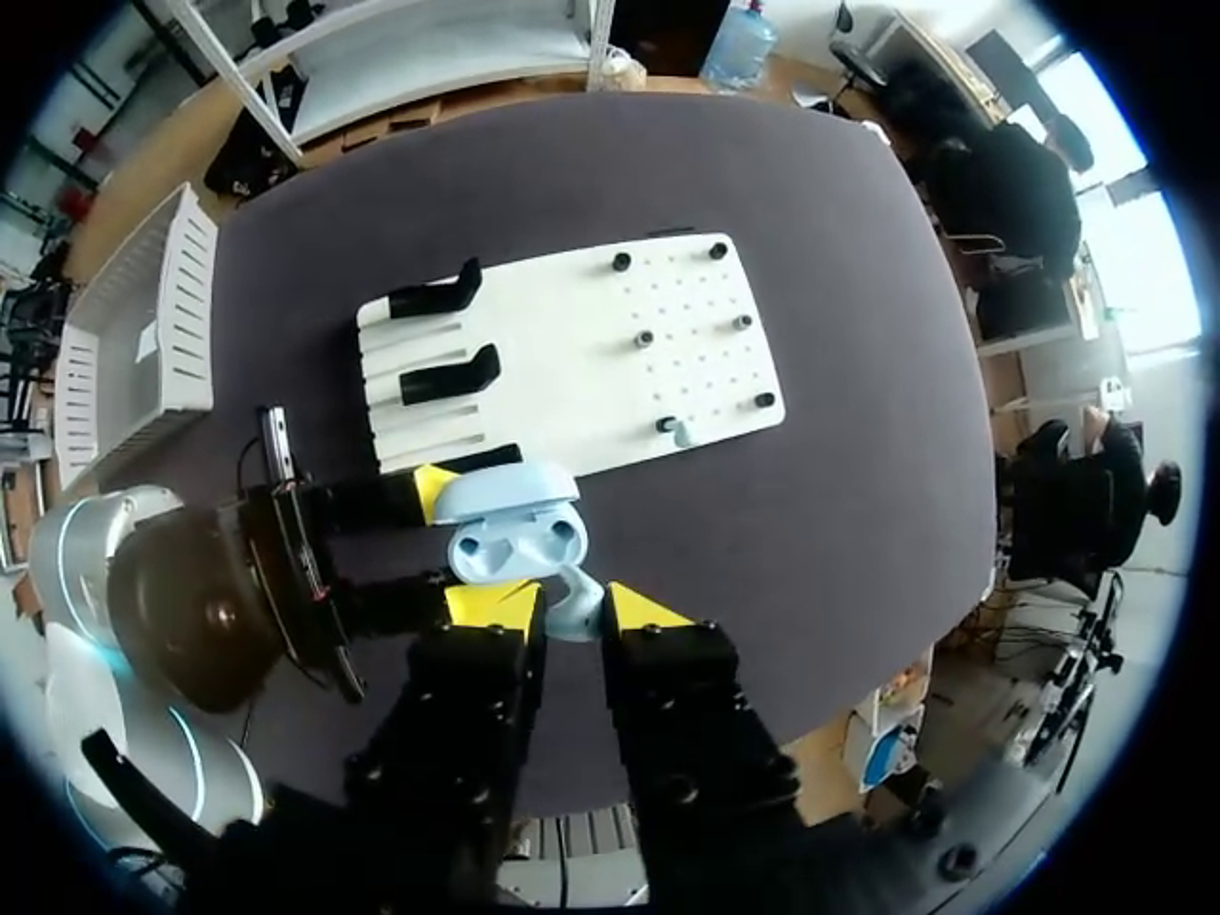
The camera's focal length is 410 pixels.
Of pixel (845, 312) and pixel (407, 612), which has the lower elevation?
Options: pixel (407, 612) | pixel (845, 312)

pixel (845, 312)

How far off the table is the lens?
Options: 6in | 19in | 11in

11in

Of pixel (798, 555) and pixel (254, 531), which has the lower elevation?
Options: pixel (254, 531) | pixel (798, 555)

pixel (798, 555)

